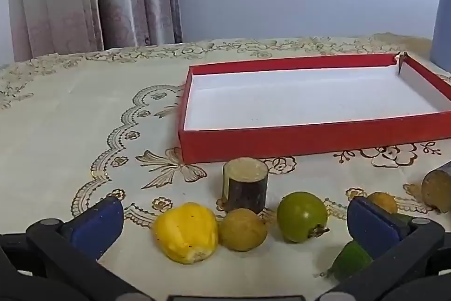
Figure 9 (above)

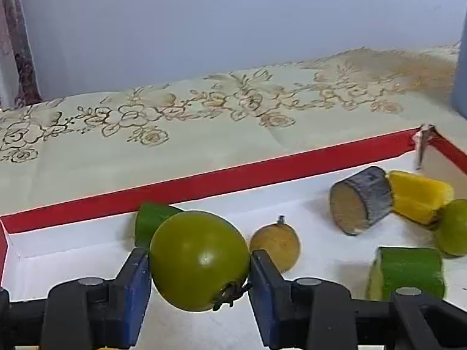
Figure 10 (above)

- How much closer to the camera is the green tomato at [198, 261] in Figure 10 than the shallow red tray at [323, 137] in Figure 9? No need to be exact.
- 17 centimeters
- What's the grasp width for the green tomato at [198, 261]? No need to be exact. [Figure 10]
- ~3 centimeters
